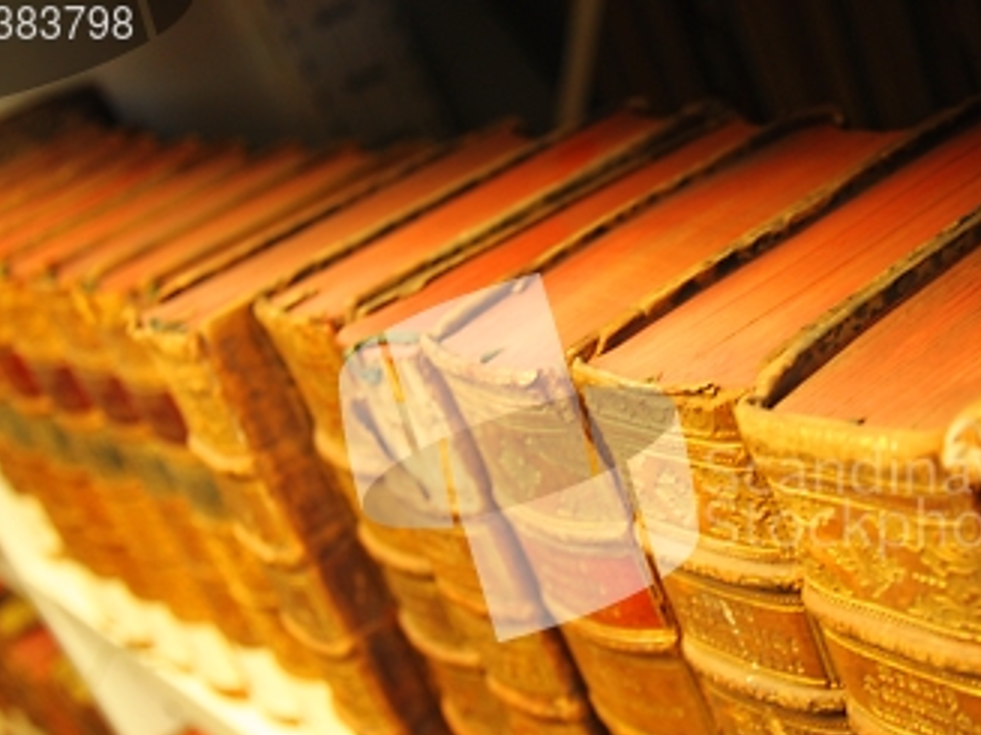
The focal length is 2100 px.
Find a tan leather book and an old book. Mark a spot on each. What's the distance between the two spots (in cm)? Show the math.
Tan leather book: pixel (100, 391), depth ≈ 88.6 cm
Old book: pixel (280, 454), depth ≈ 78.2 cm
Gap in the image plane ≈ 10.1 cm
Depth gap = 88.6 - 78.2 = 10.4 cm
Total distance = √(gap in the image plane² + depth gap²) = √(10.1² + 10.4²) = 14.5 cm
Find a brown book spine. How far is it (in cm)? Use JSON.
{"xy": [424, 613], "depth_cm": 77.4}
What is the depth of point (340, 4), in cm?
98.2
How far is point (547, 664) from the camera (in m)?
0.709
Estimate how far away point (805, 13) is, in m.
0.776
